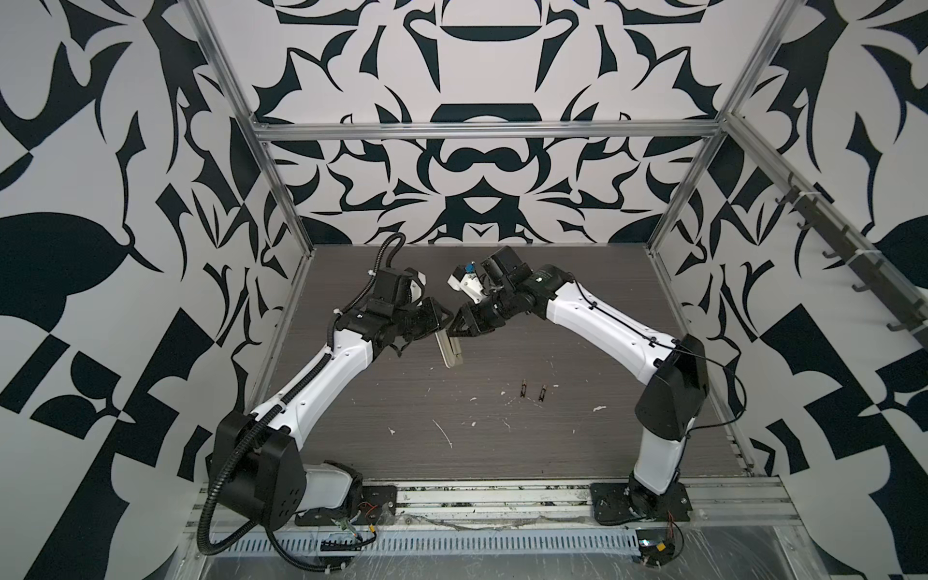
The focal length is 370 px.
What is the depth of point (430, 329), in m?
0.722
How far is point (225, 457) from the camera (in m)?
0.419
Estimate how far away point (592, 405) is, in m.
0.888
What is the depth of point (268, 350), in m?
1.043
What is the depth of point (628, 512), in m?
0.738
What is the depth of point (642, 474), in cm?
64.1
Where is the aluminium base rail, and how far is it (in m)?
(509, 508), 0.750 m
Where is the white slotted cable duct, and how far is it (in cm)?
(294, 545), 71.0 cm
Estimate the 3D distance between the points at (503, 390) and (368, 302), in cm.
44.6
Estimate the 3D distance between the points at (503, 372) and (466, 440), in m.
0.191
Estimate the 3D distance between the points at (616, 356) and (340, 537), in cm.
65.8
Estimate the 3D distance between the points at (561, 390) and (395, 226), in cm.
72.2
